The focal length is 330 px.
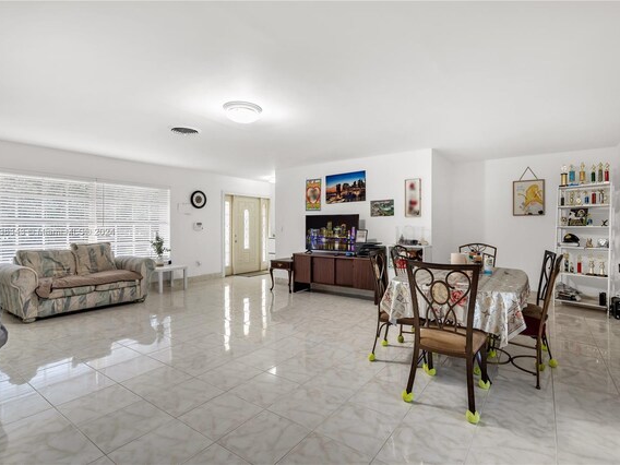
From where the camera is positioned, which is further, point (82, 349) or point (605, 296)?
point (605, 296)

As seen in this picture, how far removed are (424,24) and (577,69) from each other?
4.86 ft

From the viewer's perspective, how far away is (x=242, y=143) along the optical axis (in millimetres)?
4916

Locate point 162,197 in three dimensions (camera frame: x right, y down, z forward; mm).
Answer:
(-3024, -730, 6866)

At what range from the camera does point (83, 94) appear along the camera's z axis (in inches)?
124

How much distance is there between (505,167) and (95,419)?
6428 mm

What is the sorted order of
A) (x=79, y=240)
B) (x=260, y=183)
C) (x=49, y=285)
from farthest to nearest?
(x=260, y=183), (x=79, y=240), (x=49, y=285)

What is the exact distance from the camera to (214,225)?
7744mm

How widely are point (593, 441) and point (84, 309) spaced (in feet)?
18.8

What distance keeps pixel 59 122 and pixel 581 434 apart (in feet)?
18.4

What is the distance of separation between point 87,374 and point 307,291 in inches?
148

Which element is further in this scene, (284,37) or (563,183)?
(563,183)

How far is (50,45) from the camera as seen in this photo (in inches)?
91.5

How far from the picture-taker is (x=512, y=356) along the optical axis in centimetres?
294

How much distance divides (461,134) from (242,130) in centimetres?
288

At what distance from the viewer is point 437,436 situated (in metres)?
1.85

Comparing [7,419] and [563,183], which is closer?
[7,419]

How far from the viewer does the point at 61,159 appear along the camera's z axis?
5.49 metres

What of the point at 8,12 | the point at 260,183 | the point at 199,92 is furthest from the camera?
the point at 260,183

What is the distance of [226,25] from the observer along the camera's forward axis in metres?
2.06

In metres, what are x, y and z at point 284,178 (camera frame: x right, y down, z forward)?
(-0.53, -1.15, 6.97)

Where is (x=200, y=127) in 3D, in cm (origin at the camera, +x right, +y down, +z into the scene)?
(-135, -130, 412)

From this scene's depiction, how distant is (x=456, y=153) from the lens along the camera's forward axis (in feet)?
17.6
